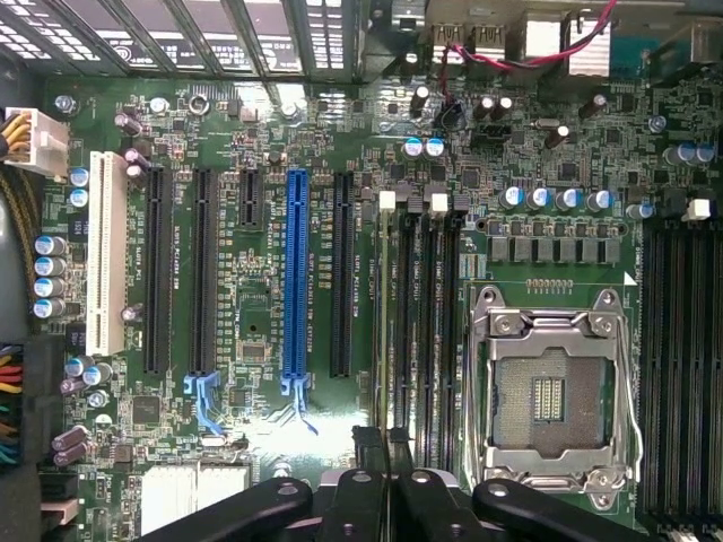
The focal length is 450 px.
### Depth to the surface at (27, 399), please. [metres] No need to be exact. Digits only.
0.18

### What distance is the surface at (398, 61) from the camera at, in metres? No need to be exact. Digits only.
0.20

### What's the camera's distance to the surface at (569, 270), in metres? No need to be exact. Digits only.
0.21

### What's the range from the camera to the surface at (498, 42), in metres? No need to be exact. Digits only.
0.19

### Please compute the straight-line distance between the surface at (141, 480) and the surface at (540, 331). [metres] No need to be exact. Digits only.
0.19

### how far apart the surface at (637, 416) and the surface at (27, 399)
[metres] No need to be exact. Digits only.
0.27

